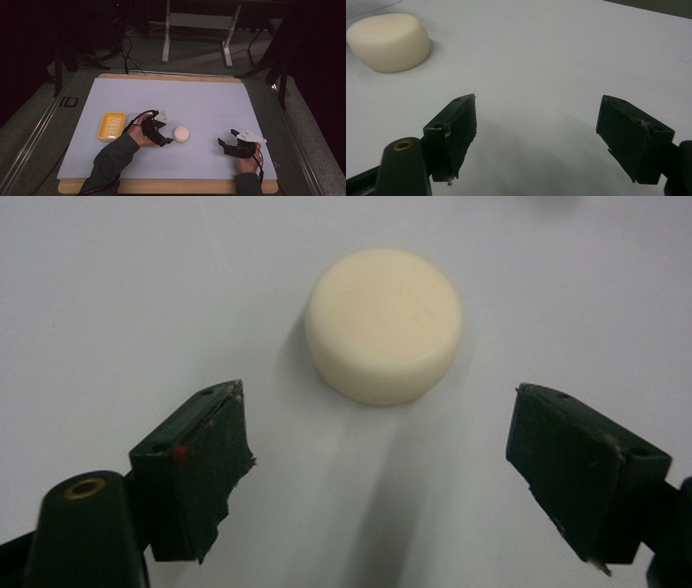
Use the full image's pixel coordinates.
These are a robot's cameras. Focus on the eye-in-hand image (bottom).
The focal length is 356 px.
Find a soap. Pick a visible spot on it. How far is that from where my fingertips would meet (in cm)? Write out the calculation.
Where the fingertips would meet: pixel (376, 415), depth ≈ 11.4 cm
Soap: pixel (384, 326), depth ≈ 13.8 cm
Forward = object depth − fingertip depth = 13.8 − 11.4 = 2.4 cm
Right of the fingertips ≈ 0.5 cm
Down from the fingertips ≈ -3.3 cm
Total distance = √(forward² + right² + down²) = √(2.4² + 0.5² + (-3.3)²) = 4.1 cm
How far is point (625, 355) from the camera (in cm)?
17.6
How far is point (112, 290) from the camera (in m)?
0.185
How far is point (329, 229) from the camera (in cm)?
20.2
